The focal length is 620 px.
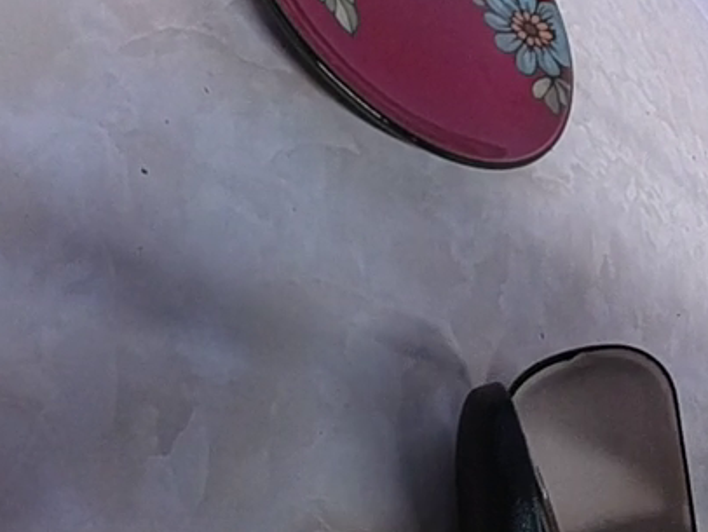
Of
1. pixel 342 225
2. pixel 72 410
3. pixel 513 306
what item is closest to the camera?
pixel 72 410

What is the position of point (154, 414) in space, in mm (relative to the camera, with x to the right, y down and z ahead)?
(-45, 33, 131)

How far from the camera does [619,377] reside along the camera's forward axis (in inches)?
7.75

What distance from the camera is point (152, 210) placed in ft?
0.468

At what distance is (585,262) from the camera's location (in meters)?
0.250

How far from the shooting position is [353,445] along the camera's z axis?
6.32 inches

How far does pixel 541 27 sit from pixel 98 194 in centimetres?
19.9

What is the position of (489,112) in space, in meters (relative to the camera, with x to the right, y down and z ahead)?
(0.047, -0.055, 0.211)

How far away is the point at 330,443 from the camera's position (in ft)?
0.513

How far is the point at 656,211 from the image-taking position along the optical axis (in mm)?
307

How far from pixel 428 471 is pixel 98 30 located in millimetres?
153

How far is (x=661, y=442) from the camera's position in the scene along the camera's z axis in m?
0.191

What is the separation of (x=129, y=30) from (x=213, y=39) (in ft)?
0.082

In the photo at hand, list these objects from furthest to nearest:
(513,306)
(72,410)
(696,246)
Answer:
(696,246) → (513,306) → (72,410)

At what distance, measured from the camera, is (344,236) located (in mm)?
175

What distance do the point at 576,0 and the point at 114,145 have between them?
278 mm

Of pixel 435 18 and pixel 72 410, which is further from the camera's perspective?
pixel 435 18

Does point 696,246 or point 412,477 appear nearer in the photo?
point 412,477

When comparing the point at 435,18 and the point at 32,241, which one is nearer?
the point at 32,241

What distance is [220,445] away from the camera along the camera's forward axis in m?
0.139

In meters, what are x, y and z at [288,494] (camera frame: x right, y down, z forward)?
(-0.017, 0.057, 0.146)

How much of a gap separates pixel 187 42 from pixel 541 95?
141 mm

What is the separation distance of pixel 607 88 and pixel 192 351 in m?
0.267
